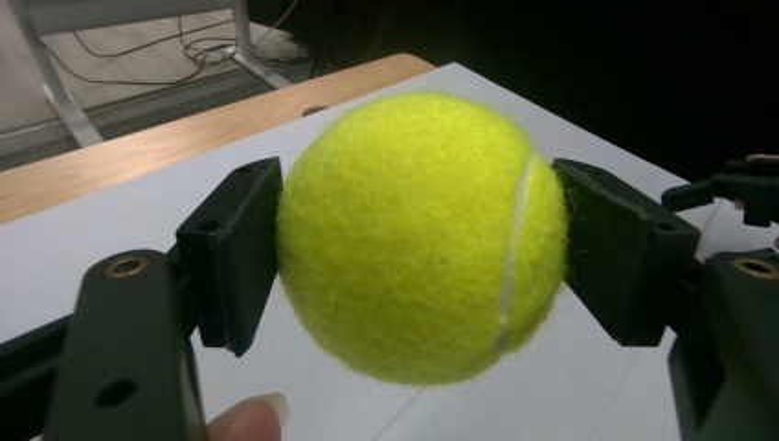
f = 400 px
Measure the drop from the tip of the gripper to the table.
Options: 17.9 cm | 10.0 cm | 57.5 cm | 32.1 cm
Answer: 17.9 cm
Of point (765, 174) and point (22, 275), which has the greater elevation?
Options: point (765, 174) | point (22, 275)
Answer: point (765, 174)
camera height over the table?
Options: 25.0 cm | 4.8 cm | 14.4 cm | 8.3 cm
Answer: 25.0 cm
